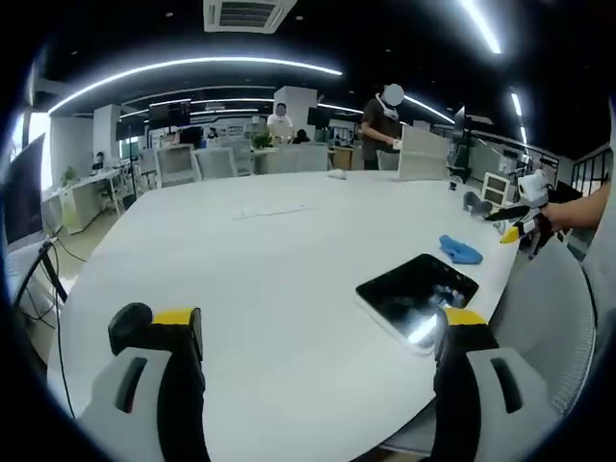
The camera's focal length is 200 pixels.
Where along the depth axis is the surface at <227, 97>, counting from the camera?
406.0 cm
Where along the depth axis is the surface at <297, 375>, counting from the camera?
20.0 cm
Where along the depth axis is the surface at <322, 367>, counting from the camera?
21.2 cm
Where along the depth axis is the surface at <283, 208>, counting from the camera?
72.2 cm
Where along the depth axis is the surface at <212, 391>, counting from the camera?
16.0 cm
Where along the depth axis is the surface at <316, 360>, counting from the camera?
22.2 cm
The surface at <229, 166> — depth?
174.2 cm
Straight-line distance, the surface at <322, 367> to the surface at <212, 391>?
14.1 cm
